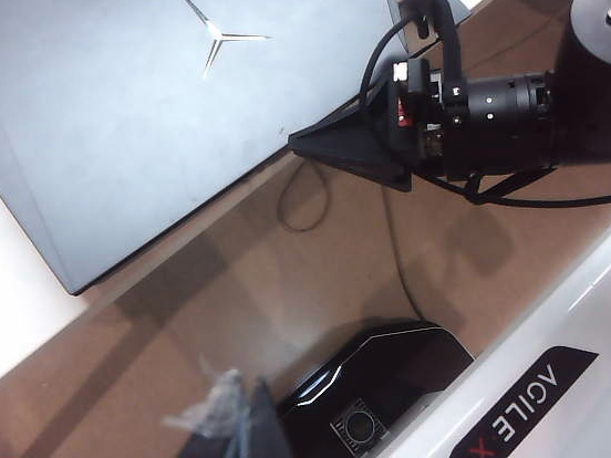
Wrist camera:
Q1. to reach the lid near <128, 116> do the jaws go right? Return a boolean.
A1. False

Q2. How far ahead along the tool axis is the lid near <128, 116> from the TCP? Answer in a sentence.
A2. Along the gripper's pointing direction, the lid near <128, 116> lies ahead of the fingertips by 26.4 centimeters.

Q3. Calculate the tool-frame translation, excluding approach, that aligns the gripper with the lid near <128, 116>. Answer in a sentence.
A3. The sideways and vertical offset from the gripper's axis to the lid near <128, 116> is 10.7 centimeters to the left and 4.2 centimeters down.

